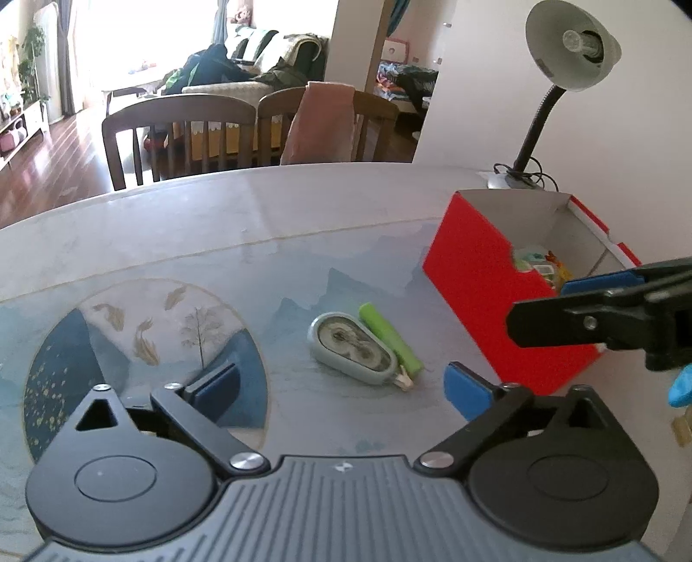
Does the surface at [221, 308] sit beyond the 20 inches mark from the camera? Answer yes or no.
no
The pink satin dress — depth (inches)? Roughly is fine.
no pink satin dress in view
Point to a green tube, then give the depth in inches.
[389, 337], 11 inches
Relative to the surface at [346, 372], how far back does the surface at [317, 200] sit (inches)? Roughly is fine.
7 inches
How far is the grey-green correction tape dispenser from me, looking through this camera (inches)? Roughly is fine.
11 inches
